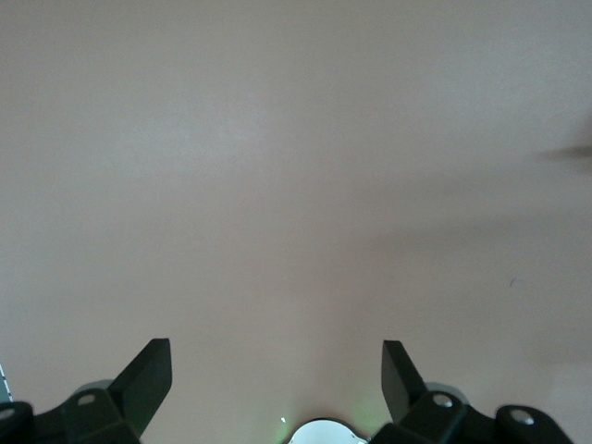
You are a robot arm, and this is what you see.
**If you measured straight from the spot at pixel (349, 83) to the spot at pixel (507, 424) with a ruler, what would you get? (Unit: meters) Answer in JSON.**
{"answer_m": 0.577}

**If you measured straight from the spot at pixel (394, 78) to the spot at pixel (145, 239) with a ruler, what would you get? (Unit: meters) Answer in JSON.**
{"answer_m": 0.526}

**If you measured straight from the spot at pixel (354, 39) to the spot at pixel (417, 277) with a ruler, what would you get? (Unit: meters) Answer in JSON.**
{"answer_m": 0.425}

